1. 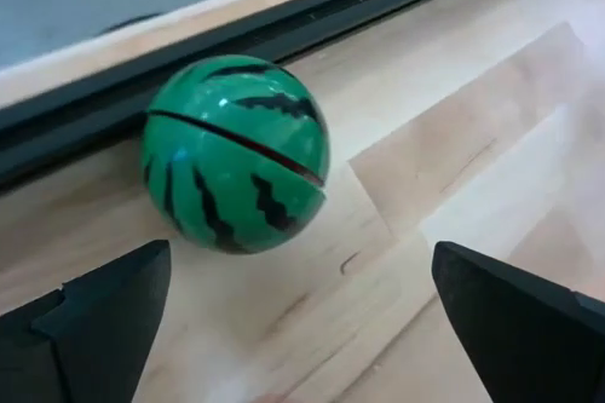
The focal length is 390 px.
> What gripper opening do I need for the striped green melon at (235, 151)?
2.3 inches
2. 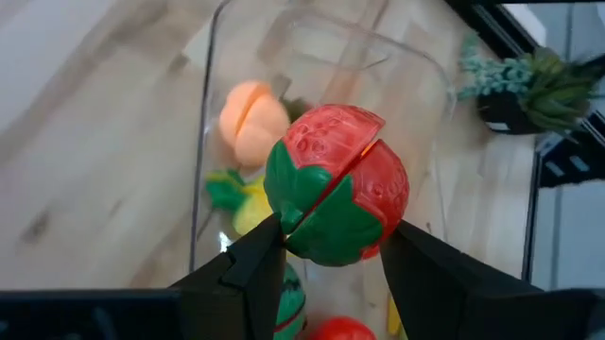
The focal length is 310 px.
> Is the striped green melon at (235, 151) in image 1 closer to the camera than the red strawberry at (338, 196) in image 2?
no
